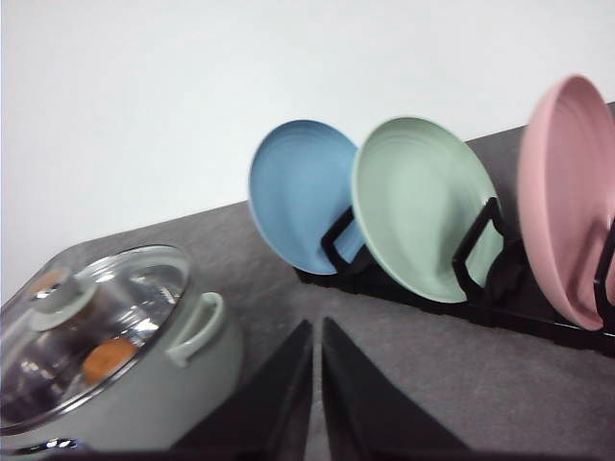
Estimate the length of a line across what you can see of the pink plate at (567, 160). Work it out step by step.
True size ≈ 17.6 cm
Opposite edges: (566, 79), (566, 317)
Size in the image = 317 - 79 = 238 px
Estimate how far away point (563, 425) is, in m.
0.326
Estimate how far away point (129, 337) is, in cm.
52.6
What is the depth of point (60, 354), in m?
0.484
